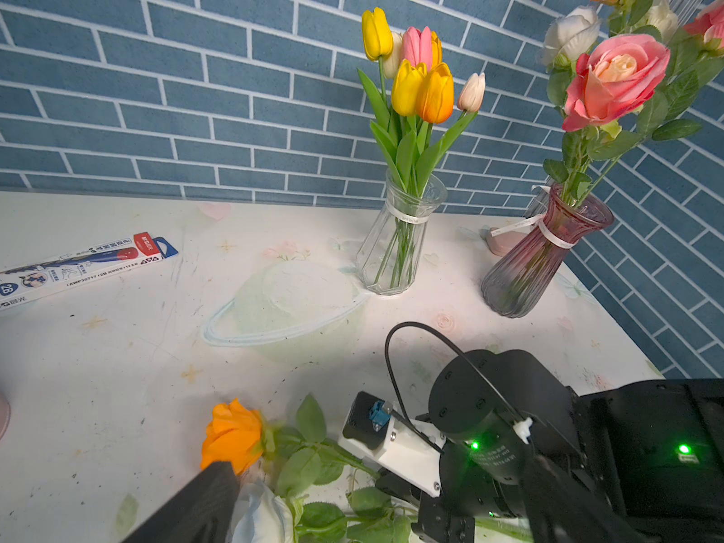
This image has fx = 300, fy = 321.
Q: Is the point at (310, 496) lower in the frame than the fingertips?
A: Yes
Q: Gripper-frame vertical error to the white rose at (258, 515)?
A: Down: 192 millimeters
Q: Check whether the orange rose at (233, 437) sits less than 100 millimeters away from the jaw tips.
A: No
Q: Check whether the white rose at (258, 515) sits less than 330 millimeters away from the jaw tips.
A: Yes
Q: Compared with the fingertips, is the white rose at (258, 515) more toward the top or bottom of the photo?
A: Bottom
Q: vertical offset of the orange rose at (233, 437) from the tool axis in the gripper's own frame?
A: Down: 151 millimeters
